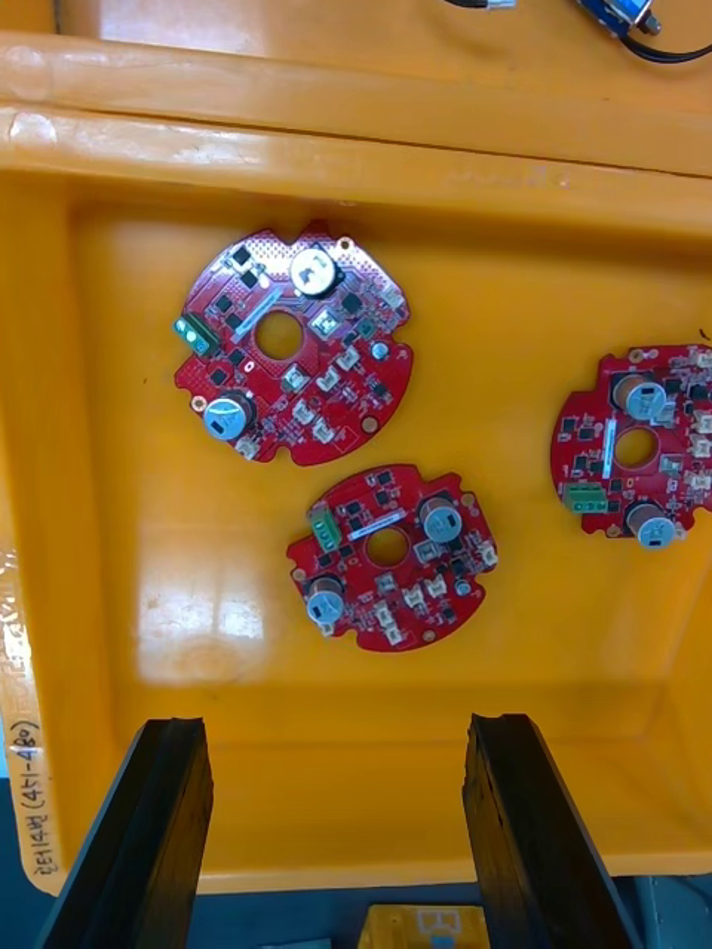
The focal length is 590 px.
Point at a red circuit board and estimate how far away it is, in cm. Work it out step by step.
Pixel: (678, 472)
Opposite edges: (631, 350), (631, 536)
Size in pixels = 536 − 350 = 186 px
Real size ≈ 8.3 cm
Depth = focal length × real size ÷ size in pixels = 590 × 8.3 ÷ 186 = 26.3 cm
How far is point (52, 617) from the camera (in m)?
0.215
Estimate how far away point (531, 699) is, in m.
0.319
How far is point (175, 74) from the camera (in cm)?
14.4
